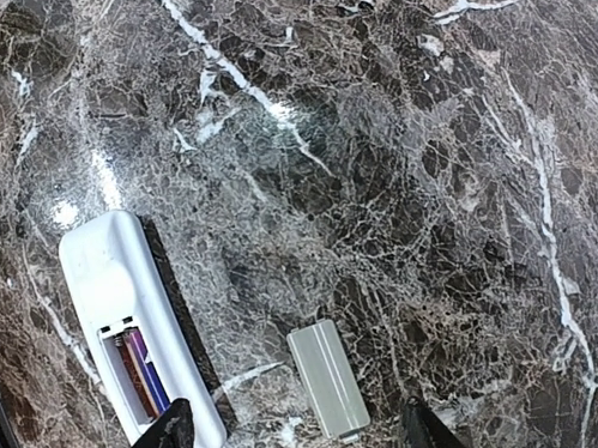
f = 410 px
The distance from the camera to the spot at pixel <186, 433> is 8.7 cm.
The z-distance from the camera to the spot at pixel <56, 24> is 23.1 cm.
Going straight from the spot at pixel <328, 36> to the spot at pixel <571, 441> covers 27.1 cm.
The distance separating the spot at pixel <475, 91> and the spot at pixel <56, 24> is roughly 27.9 cm.
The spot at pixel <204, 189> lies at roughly 20.7 cm from the camera.
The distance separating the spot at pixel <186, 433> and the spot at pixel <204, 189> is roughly 13.9 cm.
